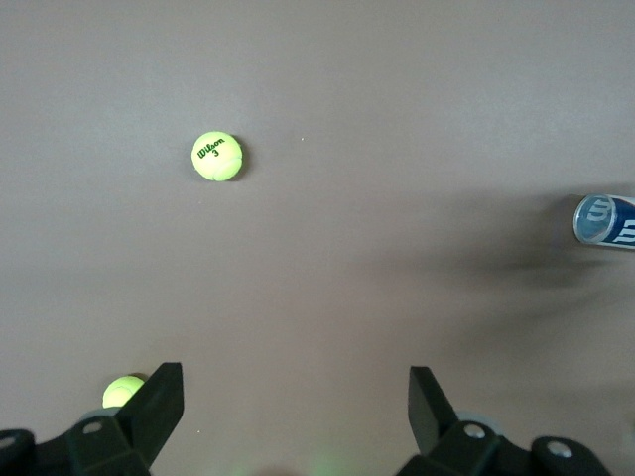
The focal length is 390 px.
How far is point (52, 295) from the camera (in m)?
0.620
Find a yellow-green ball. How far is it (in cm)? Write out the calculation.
Pixel: (216, 154)
Opposite edges: (191, 156), (241, 156)
Span in the image = 241 - 191 = 50 px
True span ≈ 6.7 cm
Distance = focal length * true span / span in the image = 390 * 6.7 / 50 = 52.3 cm
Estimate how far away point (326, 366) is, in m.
0.647
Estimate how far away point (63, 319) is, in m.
0.629
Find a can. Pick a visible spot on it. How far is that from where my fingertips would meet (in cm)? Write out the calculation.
Where the fingertips would meet: pixel (296, 387), depth ≈ 16.4 cm
Can: pixel (605, 217), depth ≈ 53.8 cm
Ahead = object depth - fingertip depth = 53.8 - 16.4 = 37.4 cm
Right of the fingertips ≈ 41.3 cm
Down from the fingertips ≈ -9.7 cm
Total distance = sqrt(ahead^2 + right^2 + down^2) = sqrt(37.4^2 + 41.3^2 + (-9.7)^2) = 56.6 cm
